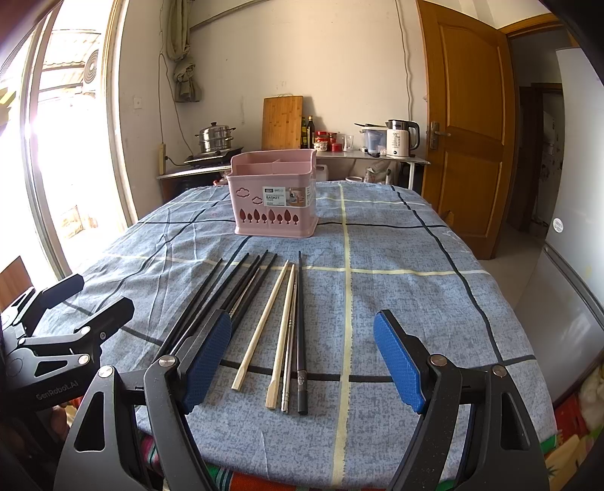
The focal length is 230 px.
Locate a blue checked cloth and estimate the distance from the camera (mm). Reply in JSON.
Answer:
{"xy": [396, 264], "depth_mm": 305}

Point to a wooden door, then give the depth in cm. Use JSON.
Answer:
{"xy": [464, 125], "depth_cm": 106.3}

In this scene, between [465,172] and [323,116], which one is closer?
[465,172]

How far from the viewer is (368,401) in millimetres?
150

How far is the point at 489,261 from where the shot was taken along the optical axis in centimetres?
148.4

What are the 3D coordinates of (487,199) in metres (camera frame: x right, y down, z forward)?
(1.384, -0.404, 1.276)

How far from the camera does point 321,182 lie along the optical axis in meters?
0.700

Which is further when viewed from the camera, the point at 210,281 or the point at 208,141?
the point at 208,141

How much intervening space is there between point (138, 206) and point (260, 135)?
108.3 cm

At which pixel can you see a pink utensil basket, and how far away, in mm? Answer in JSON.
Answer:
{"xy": [274, 196], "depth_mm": 374}

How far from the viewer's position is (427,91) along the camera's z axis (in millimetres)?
1034

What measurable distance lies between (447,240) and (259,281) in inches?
12.84

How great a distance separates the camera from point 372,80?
1.324 meters

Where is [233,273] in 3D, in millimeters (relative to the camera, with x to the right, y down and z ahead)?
(-91, 26, 305)

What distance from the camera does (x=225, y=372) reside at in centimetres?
17.9

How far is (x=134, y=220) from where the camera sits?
1.330m

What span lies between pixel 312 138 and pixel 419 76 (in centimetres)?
104.0

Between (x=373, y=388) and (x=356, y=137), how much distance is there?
1.765 metres

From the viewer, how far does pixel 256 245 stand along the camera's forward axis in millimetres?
374

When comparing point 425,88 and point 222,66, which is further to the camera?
point 222,66
